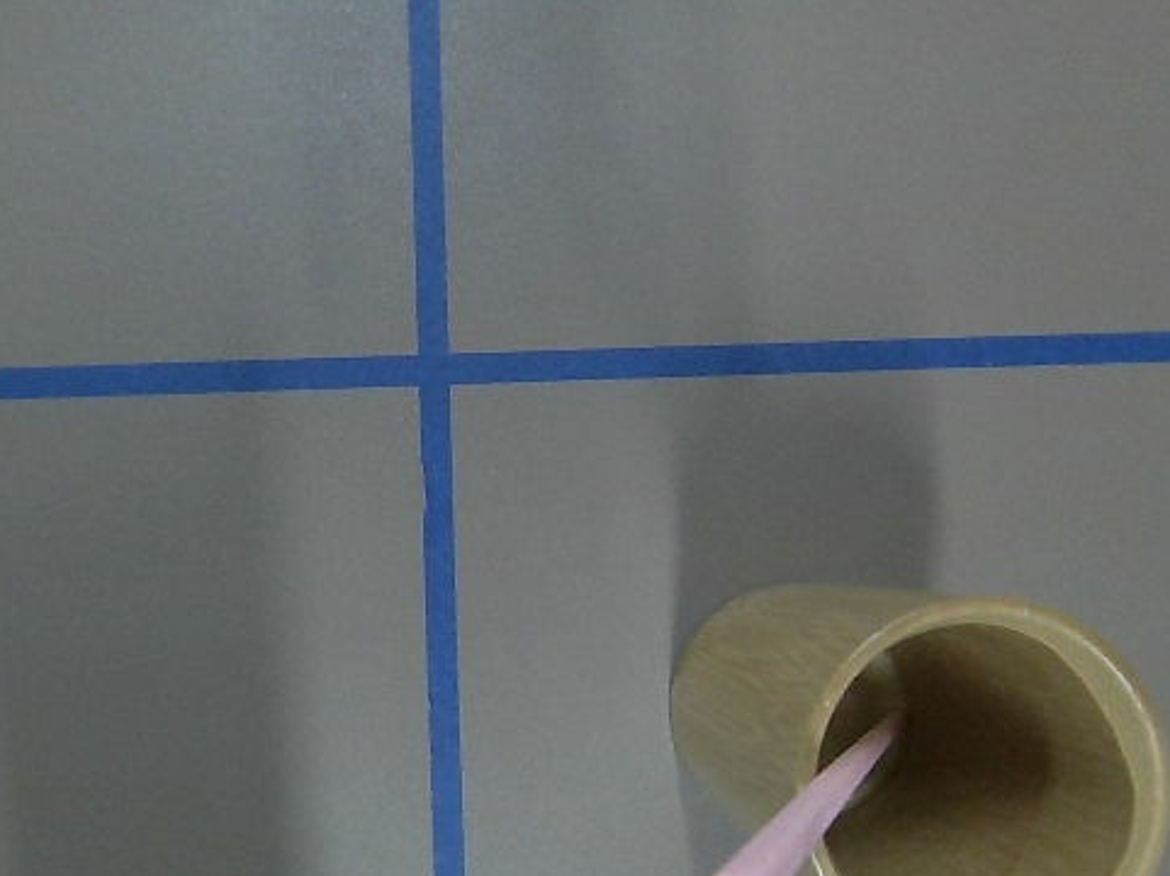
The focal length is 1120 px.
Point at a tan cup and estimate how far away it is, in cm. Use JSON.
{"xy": [1000, 848], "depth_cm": 28.2}
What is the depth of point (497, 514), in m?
0.361
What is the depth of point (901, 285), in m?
0.364
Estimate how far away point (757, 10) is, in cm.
36.3
